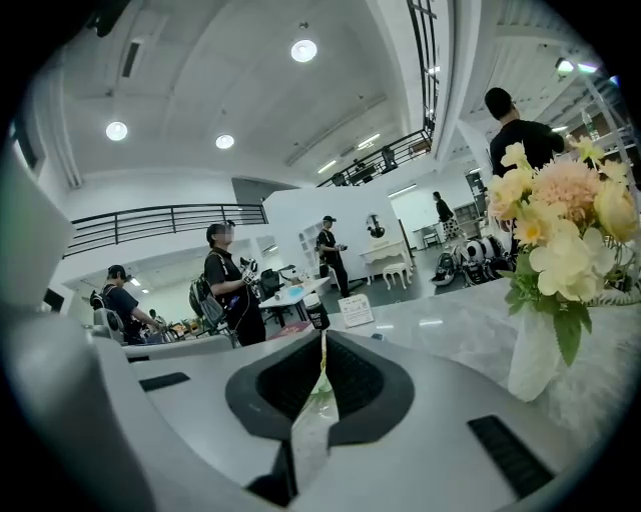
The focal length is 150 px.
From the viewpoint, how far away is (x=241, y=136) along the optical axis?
399.0 centimetres

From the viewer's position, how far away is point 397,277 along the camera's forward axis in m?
3.13

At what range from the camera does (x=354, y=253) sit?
3736 millimetres

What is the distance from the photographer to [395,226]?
321.0cm

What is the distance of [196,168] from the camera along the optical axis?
3.60 meters

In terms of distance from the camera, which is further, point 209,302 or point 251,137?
point 251,137

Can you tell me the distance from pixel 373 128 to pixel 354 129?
1.03 m

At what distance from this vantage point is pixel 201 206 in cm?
364.5

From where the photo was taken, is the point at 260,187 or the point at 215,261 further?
the point at 260,187

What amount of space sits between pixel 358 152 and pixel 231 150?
5.92 m

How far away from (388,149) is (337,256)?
4272 millimetres

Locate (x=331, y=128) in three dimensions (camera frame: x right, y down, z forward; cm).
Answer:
(27.9, -549.8, 525.5)

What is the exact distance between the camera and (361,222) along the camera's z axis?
355.8 centimetres

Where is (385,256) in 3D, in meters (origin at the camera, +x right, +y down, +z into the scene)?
(1.297, -0.025, 3.100)

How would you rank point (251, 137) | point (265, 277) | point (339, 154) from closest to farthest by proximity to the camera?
point (265, 277)
point (251, 137)
point (339, 154)

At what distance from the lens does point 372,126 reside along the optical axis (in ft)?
18.17

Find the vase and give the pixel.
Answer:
(537, 355)

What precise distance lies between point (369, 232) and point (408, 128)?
18.808 ft
